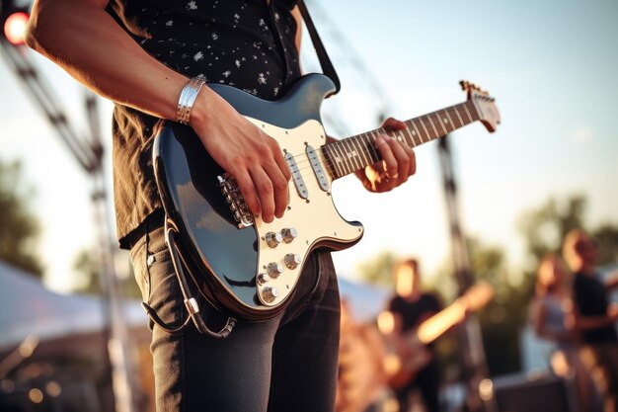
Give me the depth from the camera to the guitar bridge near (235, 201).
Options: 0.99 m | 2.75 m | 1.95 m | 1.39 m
1.95 m
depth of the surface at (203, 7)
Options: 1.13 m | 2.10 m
2.10 m
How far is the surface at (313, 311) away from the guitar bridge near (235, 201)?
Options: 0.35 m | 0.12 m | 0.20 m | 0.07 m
0.35 m
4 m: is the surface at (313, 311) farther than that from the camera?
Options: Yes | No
No
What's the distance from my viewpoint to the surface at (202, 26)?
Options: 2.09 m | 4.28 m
2.09 m
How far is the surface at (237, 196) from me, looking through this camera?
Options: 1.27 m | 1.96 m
1.96 m
